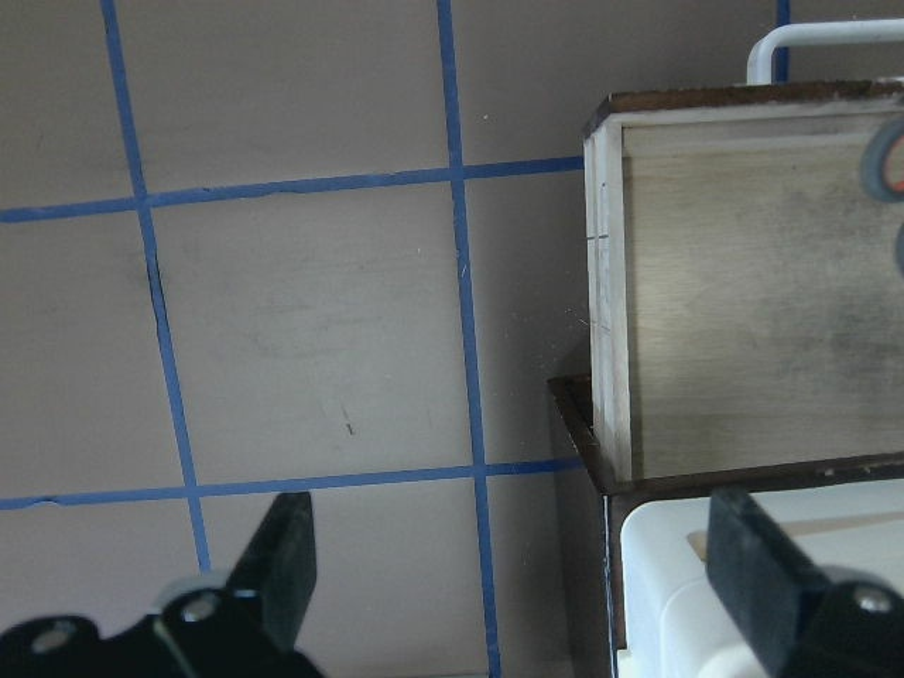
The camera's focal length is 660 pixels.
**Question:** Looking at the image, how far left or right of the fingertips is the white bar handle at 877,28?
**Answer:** About 7.7 in right.

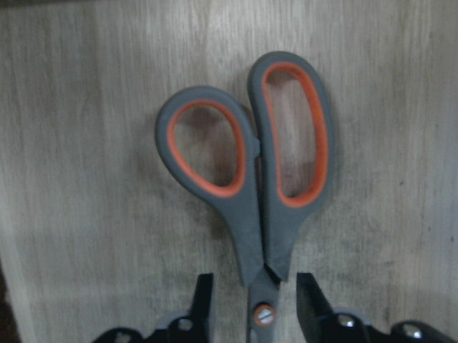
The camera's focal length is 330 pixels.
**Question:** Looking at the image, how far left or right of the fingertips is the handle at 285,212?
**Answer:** About 0.5 in right.

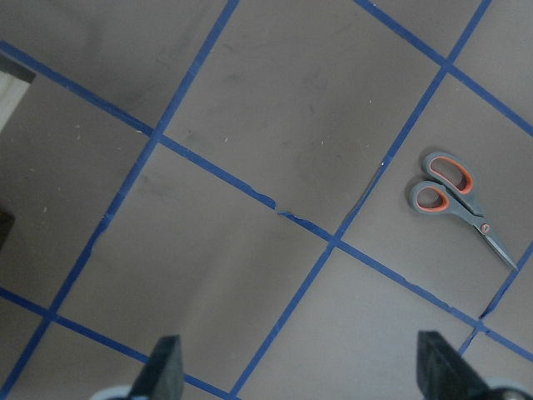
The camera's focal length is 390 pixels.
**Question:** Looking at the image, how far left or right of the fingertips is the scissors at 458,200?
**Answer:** About 8.5 in right.

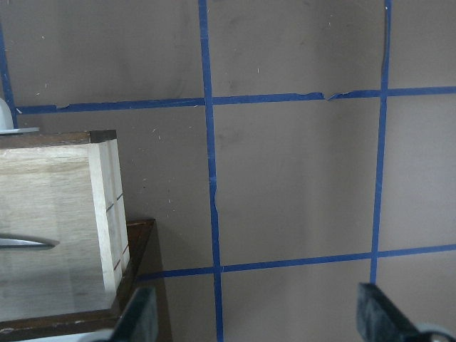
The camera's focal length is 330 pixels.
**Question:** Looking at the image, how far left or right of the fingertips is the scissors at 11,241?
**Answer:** About 8.7 in left.

